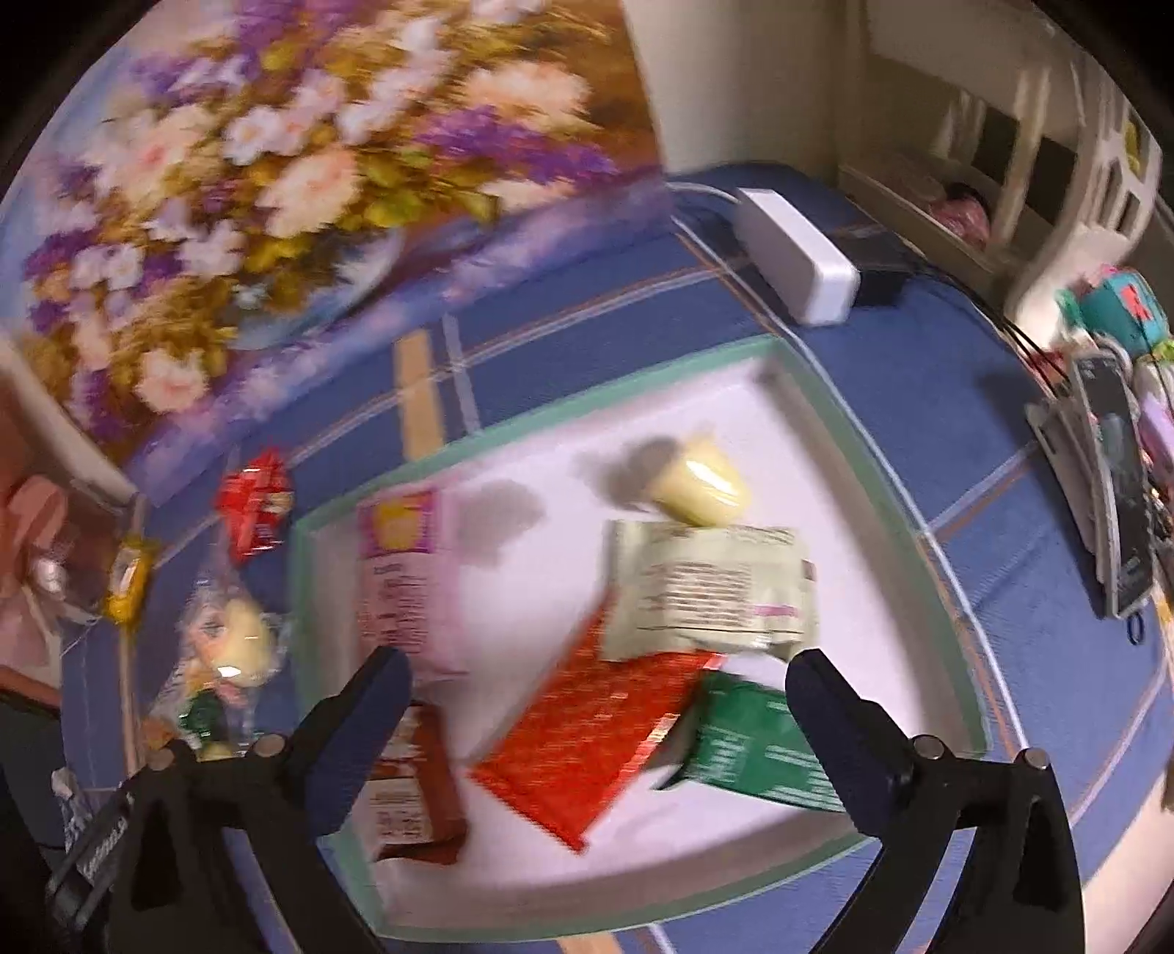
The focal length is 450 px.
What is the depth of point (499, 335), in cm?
28.8
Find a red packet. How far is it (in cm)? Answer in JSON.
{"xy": [595, 734], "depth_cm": 16.8}
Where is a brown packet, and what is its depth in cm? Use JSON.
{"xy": [412, 793], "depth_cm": 15.5}
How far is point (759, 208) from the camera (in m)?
0.237
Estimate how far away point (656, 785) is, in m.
0.164
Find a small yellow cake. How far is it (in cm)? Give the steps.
Location: (701, 478)
Opposite edges: (680, 522), (727, 457)
Apparent size = √((727 - 680)² + (522 - 457)²) = 80 px
Actual size ≈ 3.5 cm
Distance from the camera = focal length · actual size / apparent size = 450 · 3.5 / 80 = 19.7 cm
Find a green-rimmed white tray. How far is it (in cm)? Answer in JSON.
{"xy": [844, 520], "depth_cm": 19.3}
